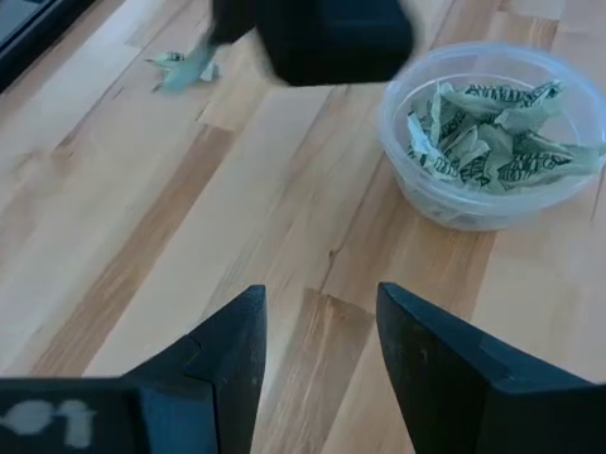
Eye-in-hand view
Is the translucent whitish cup at (489, 63) found on the right side of the jaws from the camera's view? Return a boolean.
true
What's the forward offset of the translucent whitish cup at (489, 63) from the fingertips along the tool axis? Use a full sentence.
The axial distance from the jaws to the translucent whitish cup at (489, 63) is 0.146 metres.
Looking at the wrist camera feed, what's the up/down separation between the translucent whitish cup at (489, 63) and the gripper's pointing line? Use a full sentence.
On the wrist cam picture, the translucent whitish cup at (489, 63) is away from where the fingers aim, vertically, by 0.066 metres up.
